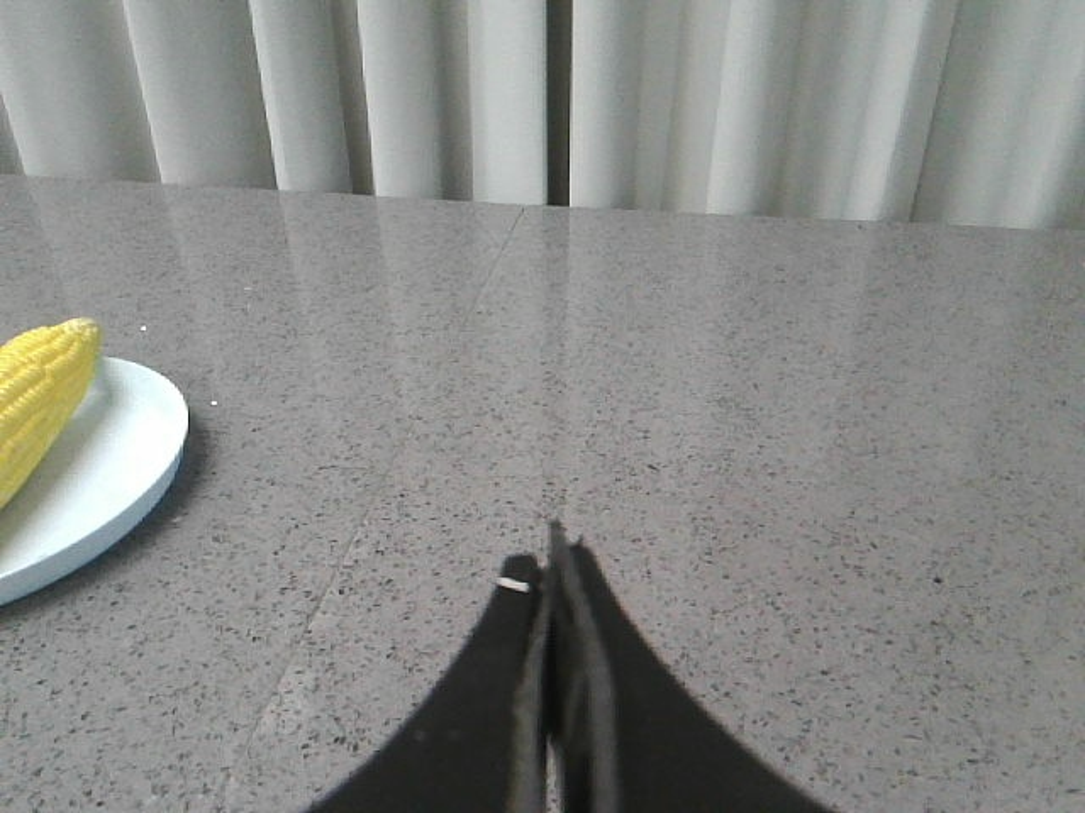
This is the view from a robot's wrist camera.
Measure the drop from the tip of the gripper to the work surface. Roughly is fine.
15 cm
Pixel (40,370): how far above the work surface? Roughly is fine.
4 cm
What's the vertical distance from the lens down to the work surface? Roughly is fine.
24 cm
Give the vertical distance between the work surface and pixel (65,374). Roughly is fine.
4 cm
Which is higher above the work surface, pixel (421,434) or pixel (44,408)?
pixel (44,408)
